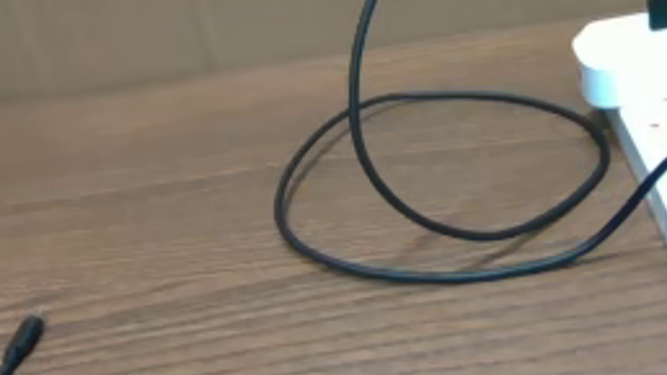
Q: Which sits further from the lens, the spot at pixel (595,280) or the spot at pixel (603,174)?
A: The spot at pixel (603,174).
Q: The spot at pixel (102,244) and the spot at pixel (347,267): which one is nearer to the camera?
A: The spot at pixel (347,267).
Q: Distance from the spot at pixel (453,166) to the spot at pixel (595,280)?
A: 12.0 centimeters.
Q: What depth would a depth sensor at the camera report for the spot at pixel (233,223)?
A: 47.0 centimeters.
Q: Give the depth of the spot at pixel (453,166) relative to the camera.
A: 47.5 centimeters.
